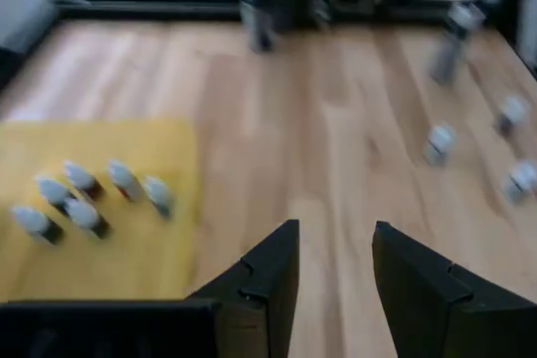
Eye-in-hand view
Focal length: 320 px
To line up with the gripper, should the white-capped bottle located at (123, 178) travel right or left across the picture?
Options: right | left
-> right
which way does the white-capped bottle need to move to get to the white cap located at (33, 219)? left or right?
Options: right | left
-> left
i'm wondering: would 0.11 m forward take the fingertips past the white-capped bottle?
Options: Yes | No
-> No
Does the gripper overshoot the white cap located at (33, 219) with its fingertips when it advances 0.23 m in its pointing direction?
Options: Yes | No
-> Yes
